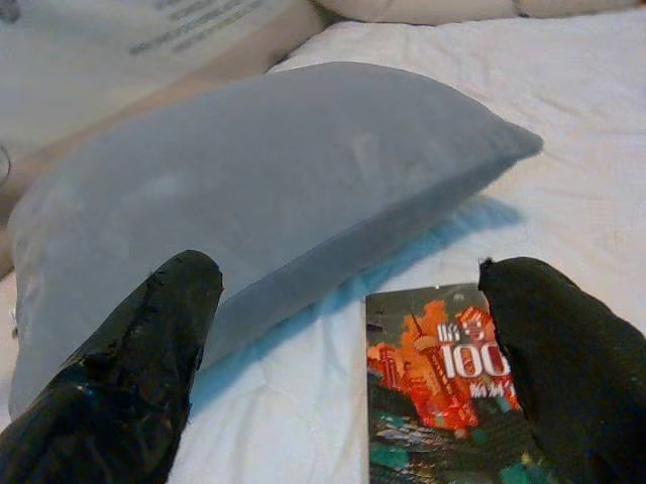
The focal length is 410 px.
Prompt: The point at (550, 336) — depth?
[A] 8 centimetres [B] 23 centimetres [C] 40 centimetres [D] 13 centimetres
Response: A

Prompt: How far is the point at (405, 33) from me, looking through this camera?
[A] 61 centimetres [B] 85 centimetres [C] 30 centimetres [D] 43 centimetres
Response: B

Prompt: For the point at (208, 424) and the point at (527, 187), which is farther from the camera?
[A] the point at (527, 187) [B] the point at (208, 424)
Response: A

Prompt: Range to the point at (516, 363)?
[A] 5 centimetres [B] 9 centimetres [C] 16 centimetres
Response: B

